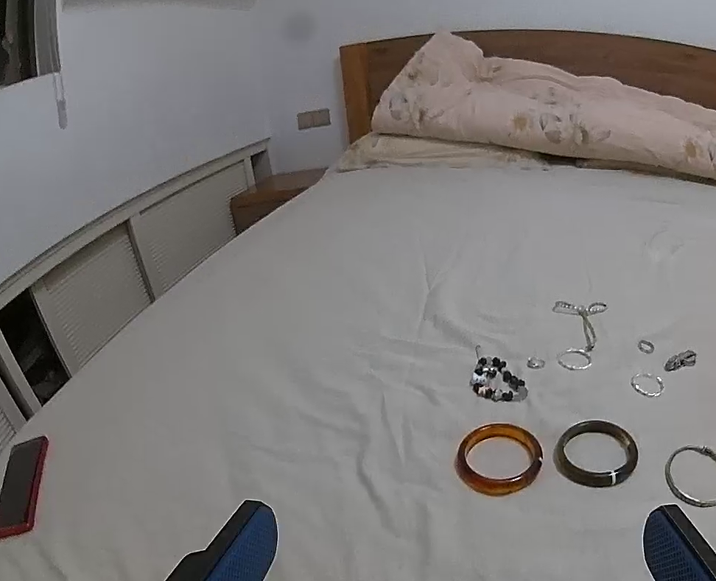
For this photo, is the point at (x=477, y=171) or the point at (x=289, y=110) closer to the camera?
The point at (x=477, y=171).
Give me the range from the camera to the point at (x=102, y=459). No need to be exact. Spell it out.
Forty-seven centimetres.
Say which is nearer to the lens: the point at (x=420, y=52) or the point at (x=199, y=435).
The point at (x=199, y=435).
Which is further off, the point at (x=261, y=76) or the point at (x=489, y=317)?
The point at (x=261, y=76).
How far is the point at (x=477, y=171) away from the point at (x=102, y=459)? No need to be exact. Spell it out.
One hundred twenty-six centimetres.
What distance separates the point at (x=199, y=435) from the point at (x=420, y=52)? No need to be exact. Spell it out.
One hundred fifty-nine centimetres.
